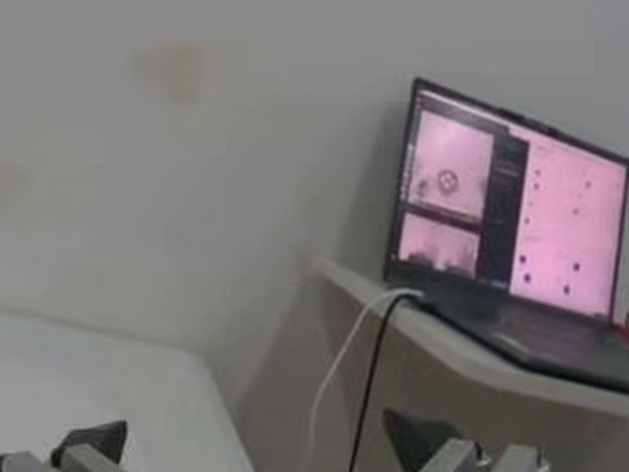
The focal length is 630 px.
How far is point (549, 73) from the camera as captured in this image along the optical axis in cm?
92.1

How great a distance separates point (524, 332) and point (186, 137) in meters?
0.431

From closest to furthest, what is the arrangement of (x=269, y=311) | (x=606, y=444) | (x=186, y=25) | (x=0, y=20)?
(x=0, y=20), (x=186, y=25), (x=269, y=311), (x=606, y=444)

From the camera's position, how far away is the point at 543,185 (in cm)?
87.3

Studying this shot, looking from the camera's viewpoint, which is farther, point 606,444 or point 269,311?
point 606,444

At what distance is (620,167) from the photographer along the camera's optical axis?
94.0 centimetres

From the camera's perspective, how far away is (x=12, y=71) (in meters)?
0.676

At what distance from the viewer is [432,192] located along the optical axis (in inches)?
31.34

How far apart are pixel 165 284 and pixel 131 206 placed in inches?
4.21

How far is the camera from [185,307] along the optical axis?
0.786 m

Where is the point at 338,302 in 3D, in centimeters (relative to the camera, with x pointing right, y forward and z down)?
(2.9, 85.9, 9.0)

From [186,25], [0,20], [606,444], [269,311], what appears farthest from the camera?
[606,444]

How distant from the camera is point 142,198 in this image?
0.748 meters

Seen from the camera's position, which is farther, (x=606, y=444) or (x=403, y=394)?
(x=606, y=444)

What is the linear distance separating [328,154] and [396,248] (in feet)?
0.509

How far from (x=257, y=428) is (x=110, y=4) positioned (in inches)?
22.17

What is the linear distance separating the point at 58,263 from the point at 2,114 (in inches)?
7.11

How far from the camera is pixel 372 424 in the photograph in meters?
0.872

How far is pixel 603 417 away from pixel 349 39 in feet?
2.291

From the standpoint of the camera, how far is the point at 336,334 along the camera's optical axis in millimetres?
867

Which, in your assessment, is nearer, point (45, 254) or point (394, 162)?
point (45, 254)

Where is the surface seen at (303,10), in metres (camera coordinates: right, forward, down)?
(-0.016, 0.787, -0.270)

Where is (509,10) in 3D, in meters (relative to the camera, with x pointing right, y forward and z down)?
(0.249, 0.885, -0.292)
